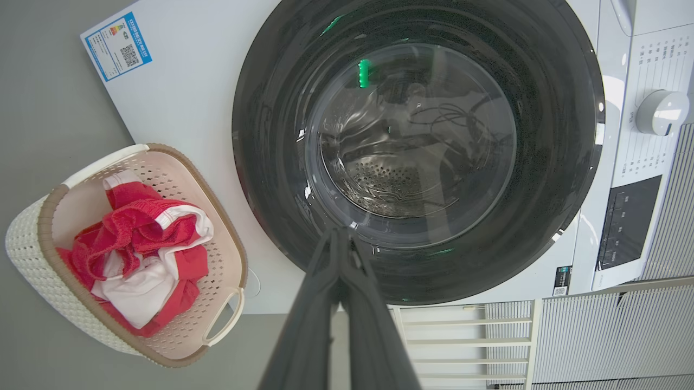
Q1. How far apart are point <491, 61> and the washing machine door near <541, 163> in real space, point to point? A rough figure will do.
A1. 13cm

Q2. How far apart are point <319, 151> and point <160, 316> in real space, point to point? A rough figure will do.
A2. 33cm

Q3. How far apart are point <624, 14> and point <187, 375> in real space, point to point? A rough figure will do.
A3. 79cm

